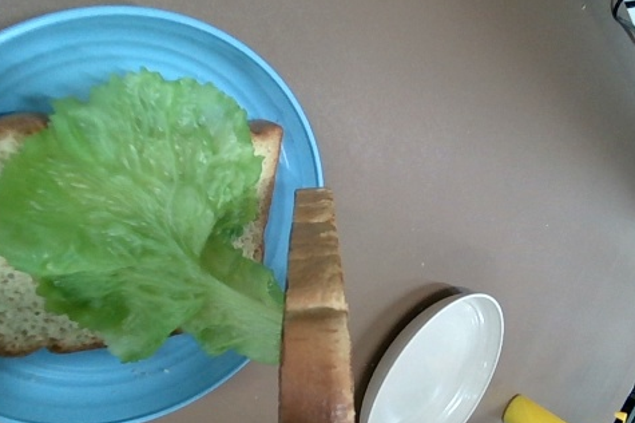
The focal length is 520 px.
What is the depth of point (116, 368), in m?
0.273
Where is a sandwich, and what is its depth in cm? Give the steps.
Location: (142, 261)
Edge pixels: (107, 345), (110, 80)
Size in the image = sqrt((110 - 107)^2 + (345 - 80)^2) = 265 px
Physical size ≈ 11.8 cm
Depth = focal length * physical size / size in the image = 520 * 11.8 / 265 = 23.2 cm
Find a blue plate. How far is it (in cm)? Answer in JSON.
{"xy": [44, 58], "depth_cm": 19.7}
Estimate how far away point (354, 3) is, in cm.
29.7
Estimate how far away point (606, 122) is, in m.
0.585
